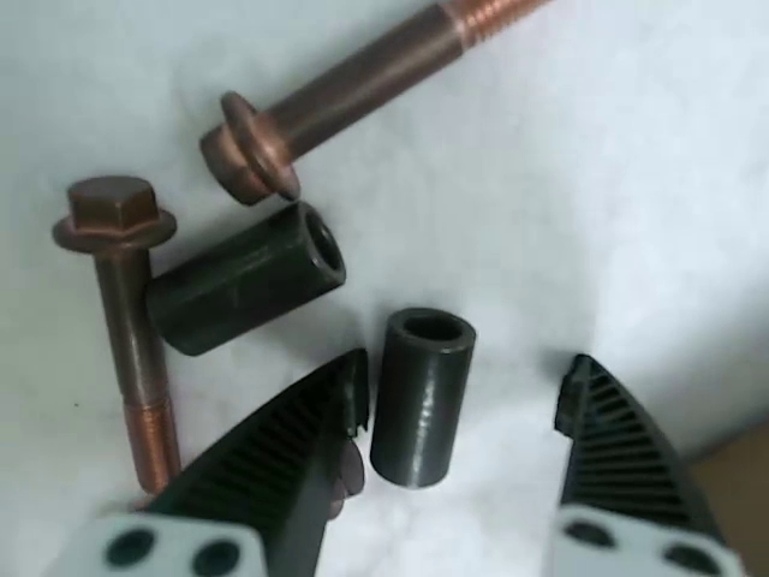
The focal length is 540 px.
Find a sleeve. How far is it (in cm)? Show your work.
Position in the image: (421, 398)
Endpoints: (403, 485), (435, 309)
Span in the image = √((435 − 403)² + (485 − 309)²) = 179 px
Real span ≈ 3.6 cm
Distance = focal length × real span ÷ span in the image = 540 × 3.6 ÷ 179 = 10.9 cm
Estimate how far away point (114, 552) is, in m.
0.071
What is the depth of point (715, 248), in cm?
10.6
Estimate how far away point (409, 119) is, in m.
0.097
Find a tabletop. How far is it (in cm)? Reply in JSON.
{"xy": [625, 180], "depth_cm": 10.1}
